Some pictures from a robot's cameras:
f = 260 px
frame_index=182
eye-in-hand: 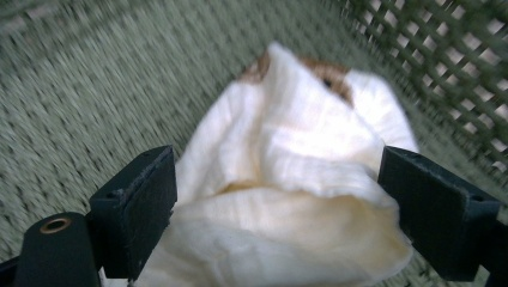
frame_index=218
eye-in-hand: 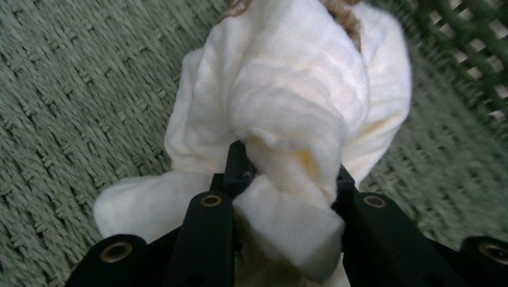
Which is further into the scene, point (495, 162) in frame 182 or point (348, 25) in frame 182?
Point (348, 25) in frame 182, it's more distant.
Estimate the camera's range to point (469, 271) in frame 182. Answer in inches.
2.6 inches or so.
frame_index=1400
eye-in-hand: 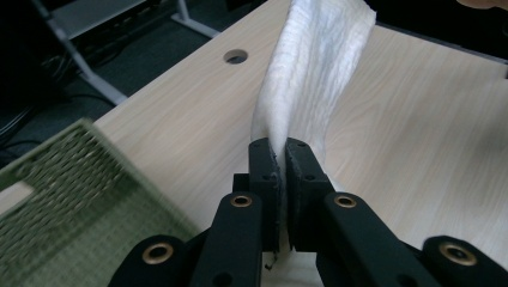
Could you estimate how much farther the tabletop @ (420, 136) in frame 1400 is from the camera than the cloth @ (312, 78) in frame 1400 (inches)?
The tabletop @ (420, 136) in frame 1400 is 8.9 inches farther back.
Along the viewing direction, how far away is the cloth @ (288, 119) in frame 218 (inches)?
I'd estimate 3.1 inches.
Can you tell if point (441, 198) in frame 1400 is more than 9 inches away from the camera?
yes
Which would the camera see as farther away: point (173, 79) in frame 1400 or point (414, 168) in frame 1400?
Point (173, 79) in frame 1400 sits farther back.
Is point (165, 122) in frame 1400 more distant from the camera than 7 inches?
yes
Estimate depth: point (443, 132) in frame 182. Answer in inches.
5.6 inches, roughly.
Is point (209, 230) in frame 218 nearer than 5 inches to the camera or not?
yes
